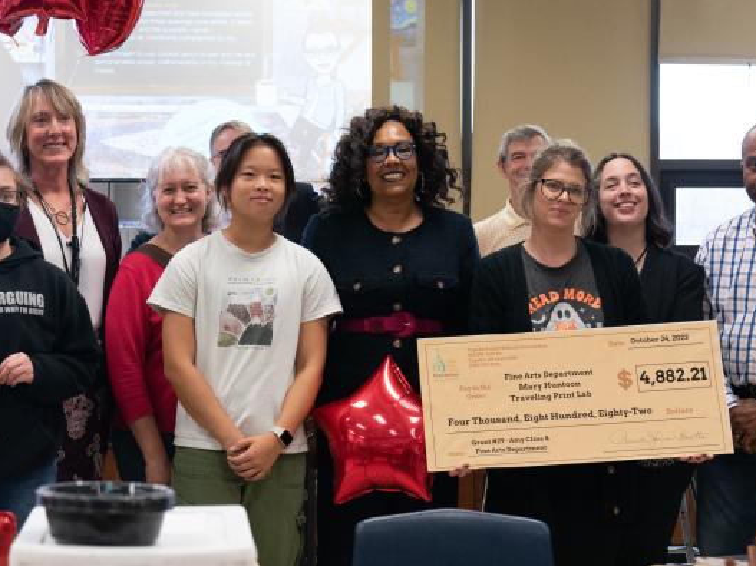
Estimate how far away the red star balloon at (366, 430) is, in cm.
311.3
